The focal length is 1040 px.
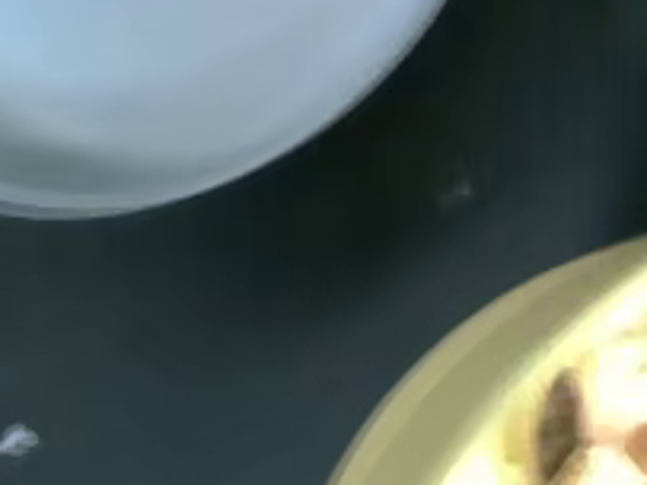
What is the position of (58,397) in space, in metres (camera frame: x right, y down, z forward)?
(-0.068, 0.040, 0.259)

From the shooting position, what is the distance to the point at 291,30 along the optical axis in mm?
263

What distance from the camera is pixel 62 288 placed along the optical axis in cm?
26.1

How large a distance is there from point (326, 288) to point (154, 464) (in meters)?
0.062

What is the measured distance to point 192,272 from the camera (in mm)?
261

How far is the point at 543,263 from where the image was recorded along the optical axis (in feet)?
0.853

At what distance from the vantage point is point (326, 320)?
0.260 metres

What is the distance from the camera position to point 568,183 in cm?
26.1

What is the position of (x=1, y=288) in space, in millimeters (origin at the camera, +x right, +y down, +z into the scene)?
(-82, 12, 261)

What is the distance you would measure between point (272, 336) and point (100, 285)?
46 millimetres

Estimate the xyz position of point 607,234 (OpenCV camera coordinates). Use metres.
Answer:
(0.070, -0.001, 0.260)

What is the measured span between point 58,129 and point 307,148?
0.206 ft

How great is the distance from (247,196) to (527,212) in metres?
0.070

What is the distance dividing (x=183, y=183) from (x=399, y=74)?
60 millimetres

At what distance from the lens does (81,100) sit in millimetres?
263

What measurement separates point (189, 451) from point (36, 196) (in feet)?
0.241

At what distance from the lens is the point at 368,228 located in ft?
0.856

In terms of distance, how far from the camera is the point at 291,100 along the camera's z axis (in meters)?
0.261
